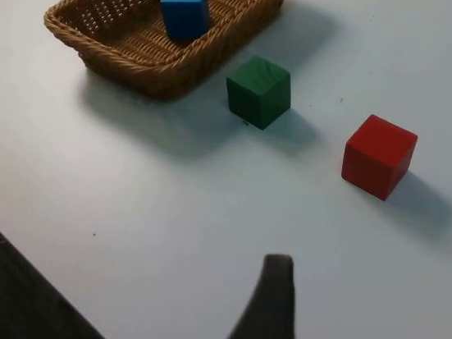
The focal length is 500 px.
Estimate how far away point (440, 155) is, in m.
0.518
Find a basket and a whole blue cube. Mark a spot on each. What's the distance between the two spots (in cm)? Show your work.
Basket: at (110, 20), depth ≈ 64.3 cm
Whole blue cube: at (184, 0), depth ≈ 59.8 cm
Difference in the image plane ≈ 10.3 cm
Depth difference = 64.3 − 59.8 = 4.5 cm
Straight-line distance = √(difference in the image plane² + depth difference²) = √(10.3² + 4.5²) = 11.2 cm
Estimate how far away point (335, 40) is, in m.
0.650
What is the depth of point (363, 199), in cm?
48.2
